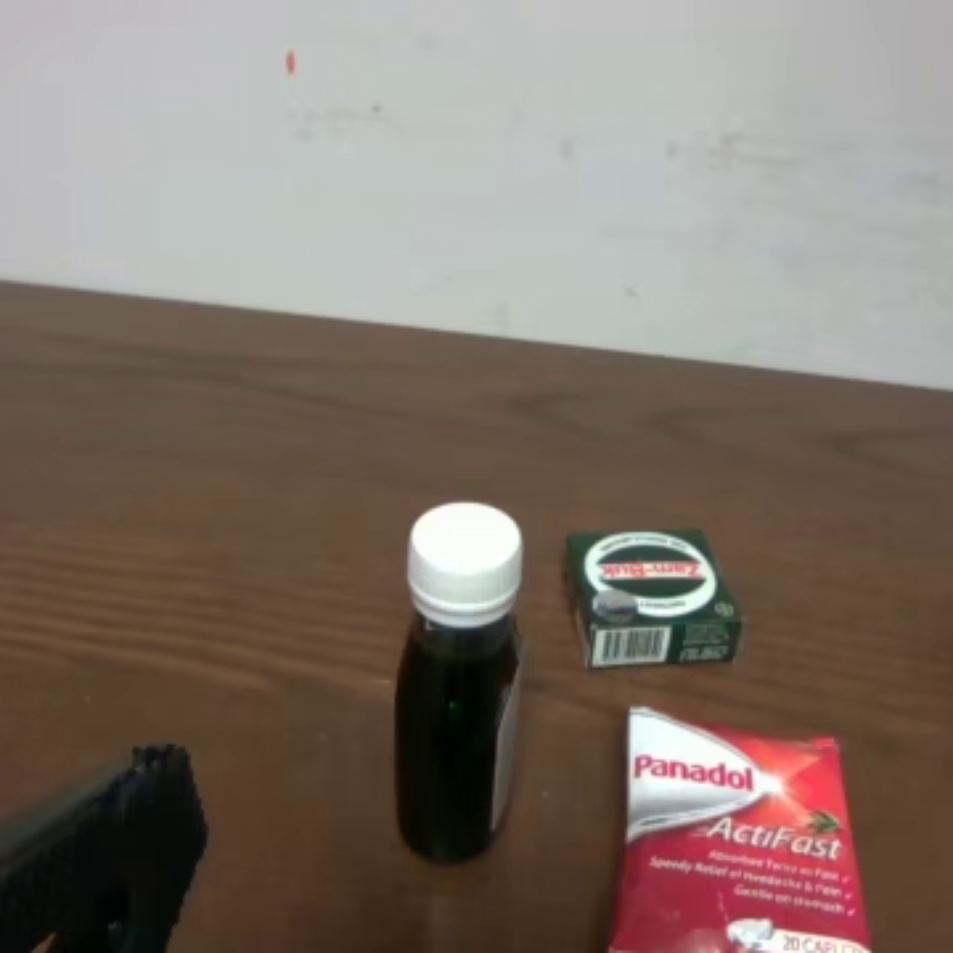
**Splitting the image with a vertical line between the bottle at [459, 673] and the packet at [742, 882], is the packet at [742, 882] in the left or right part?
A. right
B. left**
A

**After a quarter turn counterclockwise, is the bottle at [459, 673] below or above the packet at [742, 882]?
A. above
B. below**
B

